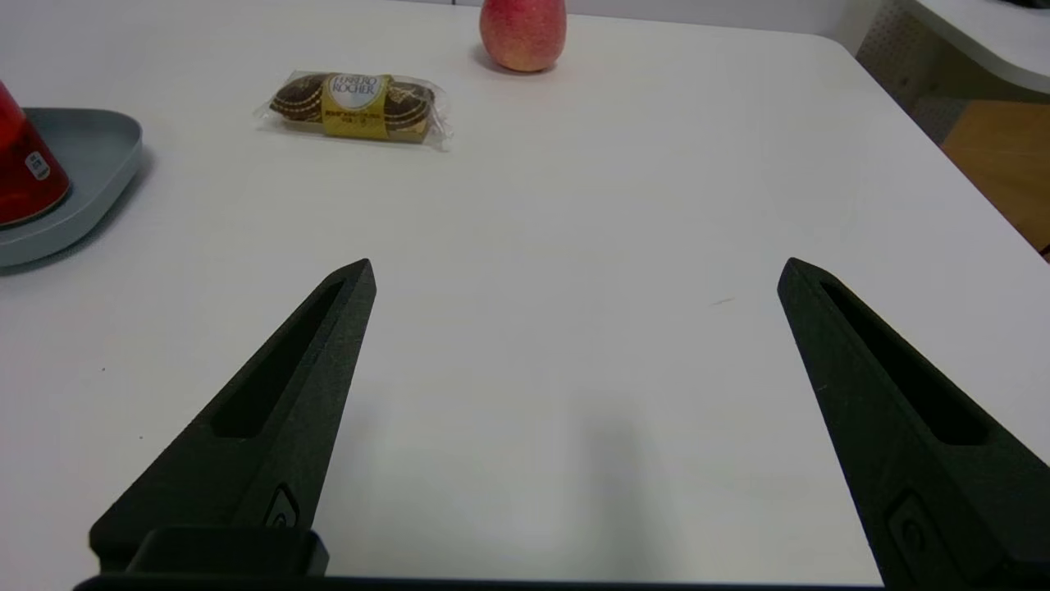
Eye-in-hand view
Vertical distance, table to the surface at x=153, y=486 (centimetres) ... 12.7
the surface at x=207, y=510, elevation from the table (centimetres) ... 12.8
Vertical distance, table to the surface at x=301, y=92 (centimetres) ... 2.5
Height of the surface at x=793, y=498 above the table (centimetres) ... 0.0
